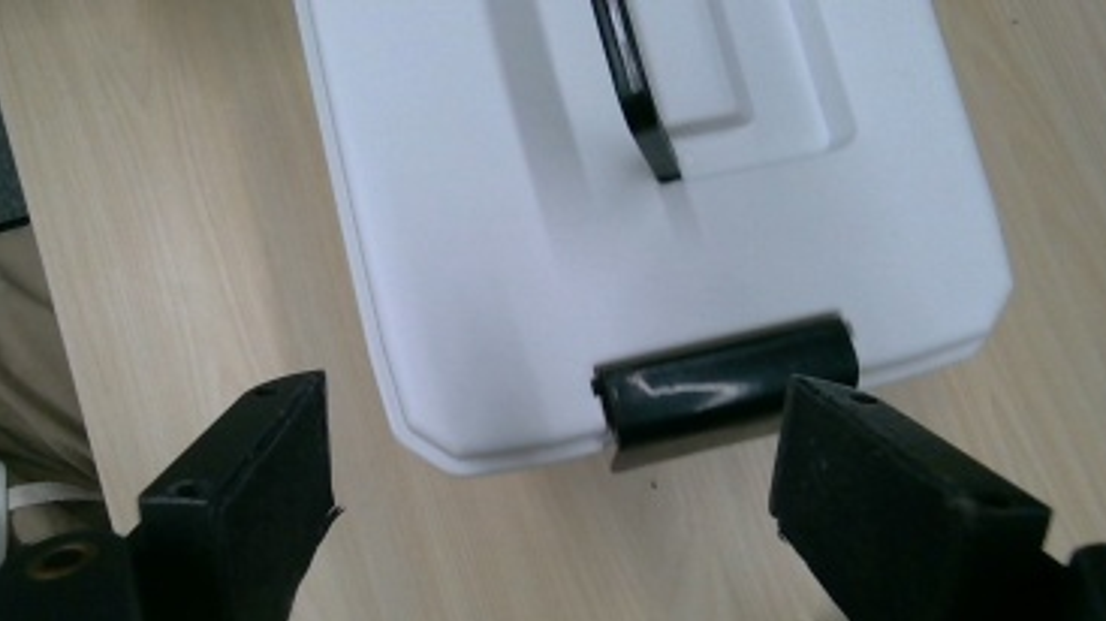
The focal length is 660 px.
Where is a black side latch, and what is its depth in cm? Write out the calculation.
Position in the image: (724, 387)
Opposite edges: (604, 411), (855, 346)
Size in the image = sqrt((855 - 604)^2 + (411 - 346)^2) = 259 px
Real size: about 6.8 cm
Distance = focal length * real size / size in the image = 660 * 6.8 / 259 = 17.3 cm
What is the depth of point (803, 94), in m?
0.19
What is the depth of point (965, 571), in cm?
6.5
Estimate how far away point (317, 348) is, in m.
0.32
